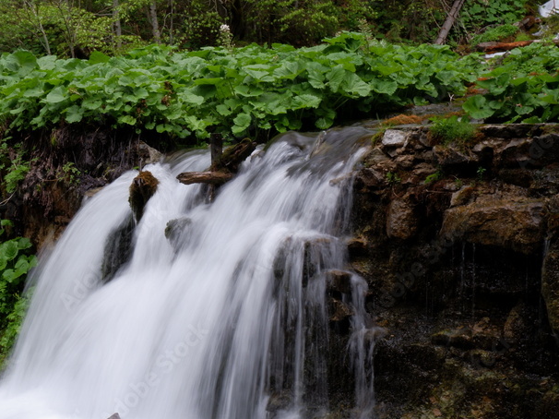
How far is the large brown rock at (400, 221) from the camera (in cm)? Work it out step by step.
Endpoints: (402, 198), (402, 239)
Physical size ≈ 26.3 cm
Size in pixels = 239 − 198 = 41 px
Focal length ≈ 650 px
Distance = focal length × physical size ÷ size in pixels = 650 × 26.3 ÷ 41 = 417.0 cm
